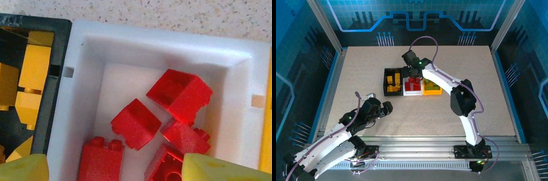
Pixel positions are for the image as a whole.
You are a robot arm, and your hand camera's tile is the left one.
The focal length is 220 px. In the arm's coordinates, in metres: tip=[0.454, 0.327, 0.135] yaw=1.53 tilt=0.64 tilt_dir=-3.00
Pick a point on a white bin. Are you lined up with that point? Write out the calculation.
White bin: pixel (82, 114)
Spot straight below the gripper: (128, 145)
Offset right in the image ≈ -0.033 m
Offset up in the image ≈ 0.023 m
Image right, in the arm's axes = (cos(yaw), sin(yaw)) = (cos(1.53), sin(1.53)) = (0.041, 0.999)
Image up, in the arm's axes = (-sin(yaw), cos(yaw)) = (-0.999, 0.041)
Move = offset right × image right + offset up × image up = -0.033 × (0.041, 0.999) + 0.023 × (-0.999, 0.041) = (-0.024, -0.032) m
Goal = tip + move = (0.454, 0.327) + (-0.024, -0.032) = (0.430, 0.295) m
Distance to move = √((-0.024)² + (-0.032)²) = 0.040 m
Lined up (within 0.02 m)? 0.040 ≥ 0.02, so no
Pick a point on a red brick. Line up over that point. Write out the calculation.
Red brick: pixel (99, 168)
Spot straight below the gripper: (128, 145)
Offset right in the image ≈ -0.023 m
Offset up in the image ≈ -0.019 m
Image right, in the arm's axes = (cos(yaw), sin(yaw)) = (cos(1.53), sin(1.53)) = (0.041, 0.999)
Image up, in the arm's axes = (-sin(yaw), cos(yaw)) = (-0.999, 0.041)
Move = offset right × image right + offset up × image up = -0.023 × (0.041, 0.999) + (-0.019) × (-0.999, 0.041) = (0.018, -0.024) m
Goal = tip + move = (0.454, 0.327) + (0.018, -0.024) = (0.472, 0.303) m
Distance to move = √(0.018² + (-0.024)²) = 0.030 m
Lined up before the move (within 0.02 m)? 0.030 ≥ 0.02, so no
